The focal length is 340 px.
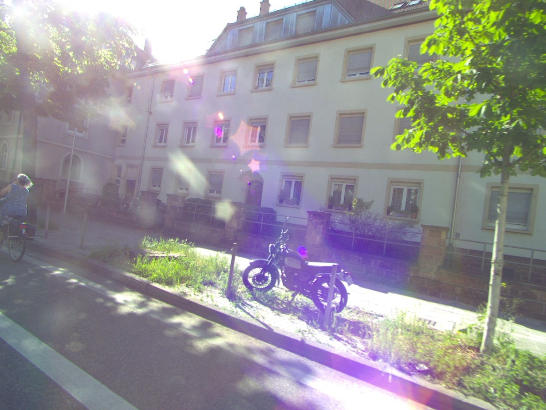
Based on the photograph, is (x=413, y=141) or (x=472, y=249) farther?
(x=472, y=249)

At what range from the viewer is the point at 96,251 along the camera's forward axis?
24.0ft

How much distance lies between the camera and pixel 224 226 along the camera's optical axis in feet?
40.4

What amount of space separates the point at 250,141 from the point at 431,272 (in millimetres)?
13268

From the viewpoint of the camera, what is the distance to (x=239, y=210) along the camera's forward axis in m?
11.3

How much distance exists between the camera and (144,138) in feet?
79.3

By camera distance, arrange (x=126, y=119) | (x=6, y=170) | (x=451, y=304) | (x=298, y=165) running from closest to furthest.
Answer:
1. (x=451, y=304)
2. (x=298, y=165)
3. (x=6, y=170)
4. (x=126, y=119)

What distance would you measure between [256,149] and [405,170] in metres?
7.97

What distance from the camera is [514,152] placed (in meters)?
4.24

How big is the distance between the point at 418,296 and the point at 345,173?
8597mm

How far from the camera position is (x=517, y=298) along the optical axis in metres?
7.14

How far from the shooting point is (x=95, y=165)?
81.0 feet

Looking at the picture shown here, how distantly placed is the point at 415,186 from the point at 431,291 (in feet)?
23.7

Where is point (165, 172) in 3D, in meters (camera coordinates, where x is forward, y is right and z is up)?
(22.59, -7.29, 2.14)

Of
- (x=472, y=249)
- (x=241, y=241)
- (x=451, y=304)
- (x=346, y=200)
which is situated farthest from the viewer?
(x=346, y=200)

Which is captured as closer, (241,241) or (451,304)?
(451,304)

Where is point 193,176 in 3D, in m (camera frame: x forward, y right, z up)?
(21.10, -5.01, 1.75)

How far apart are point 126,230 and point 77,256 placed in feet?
22.1

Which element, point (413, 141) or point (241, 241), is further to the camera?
point (241, 241)

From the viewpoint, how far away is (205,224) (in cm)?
1269

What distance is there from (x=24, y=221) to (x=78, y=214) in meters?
10.9

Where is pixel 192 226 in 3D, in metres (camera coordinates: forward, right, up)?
(12.26, -2.96, -0.75)

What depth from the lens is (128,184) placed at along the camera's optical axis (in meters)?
24.7
